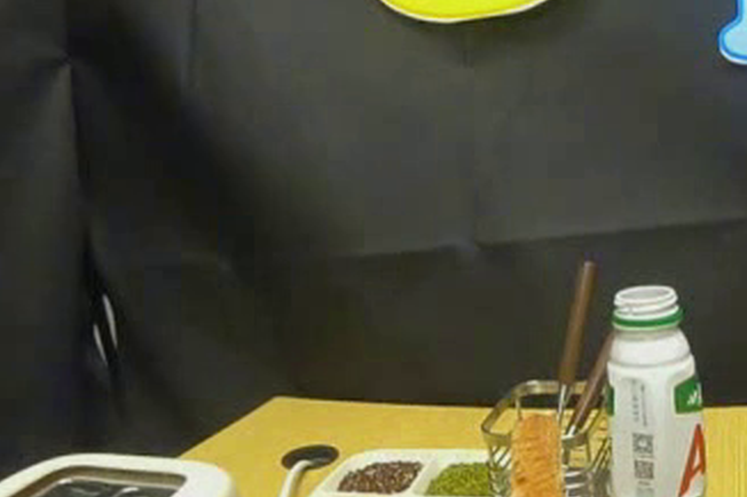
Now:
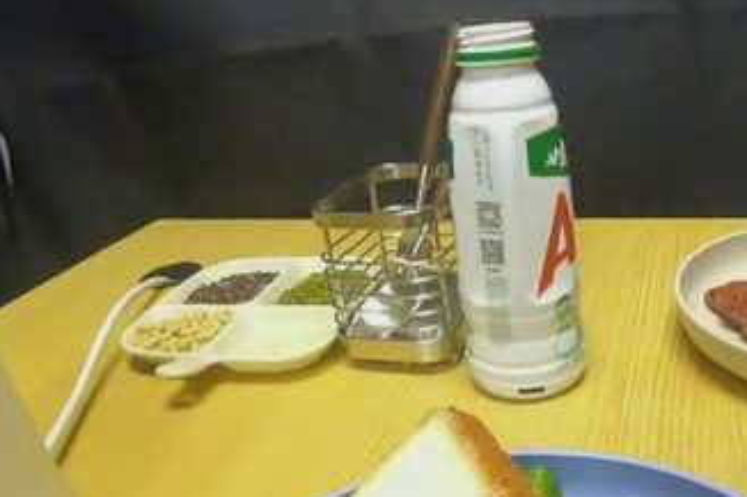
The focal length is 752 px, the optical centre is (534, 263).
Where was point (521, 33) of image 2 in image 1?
[667, 301]
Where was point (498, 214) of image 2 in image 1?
[650, 443]
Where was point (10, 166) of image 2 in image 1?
[115, 326]
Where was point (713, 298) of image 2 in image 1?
out of view
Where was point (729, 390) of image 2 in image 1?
out of view
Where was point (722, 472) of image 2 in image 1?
out of view
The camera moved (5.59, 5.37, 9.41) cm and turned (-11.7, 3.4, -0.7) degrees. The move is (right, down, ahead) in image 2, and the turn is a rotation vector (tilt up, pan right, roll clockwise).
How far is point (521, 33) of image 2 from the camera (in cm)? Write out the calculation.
In image 1: (667, 301)
Lens distortion: too large to triangulate
Depth ~ 32.6 cm
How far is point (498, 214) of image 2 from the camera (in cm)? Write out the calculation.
In image 1: (650, 443)
Lens distortion: too large to triangulate
Depth ~ 34.0 cm
